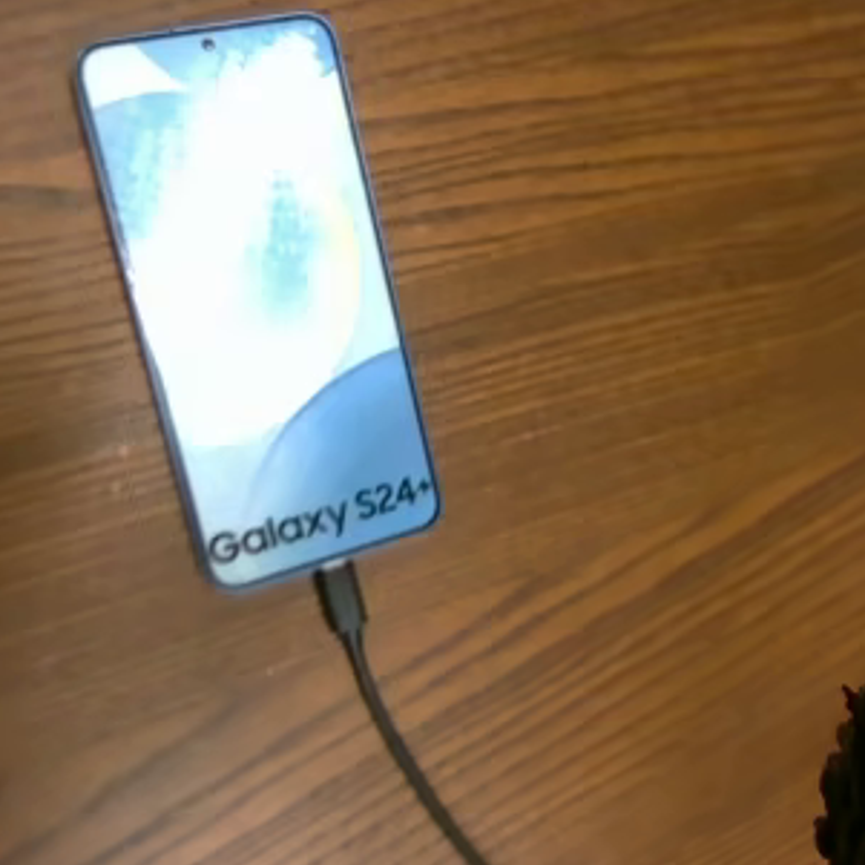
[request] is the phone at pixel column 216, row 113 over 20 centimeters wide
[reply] No
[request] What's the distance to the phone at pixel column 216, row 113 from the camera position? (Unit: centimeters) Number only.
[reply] 26.3
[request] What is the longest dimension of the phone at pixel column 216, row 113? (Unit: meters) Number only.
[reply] 0.157
